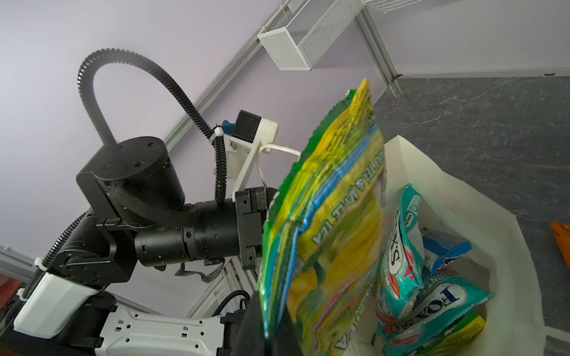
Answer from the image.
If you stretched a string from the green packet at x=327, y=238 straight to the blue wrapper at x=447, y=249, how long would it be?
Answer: Approximately 13.4 inches
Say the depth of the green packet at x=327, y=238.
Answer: Approximately 3.5 inches
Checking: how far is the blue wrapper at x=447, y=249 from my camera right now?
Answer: Approximately 13.9 inches
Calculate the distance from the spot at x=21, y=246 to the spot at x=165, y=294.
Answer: Approximately 14.1 inches
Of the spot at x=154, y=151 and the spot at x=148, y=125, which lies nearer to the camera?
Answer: The spot at x=154, y=151
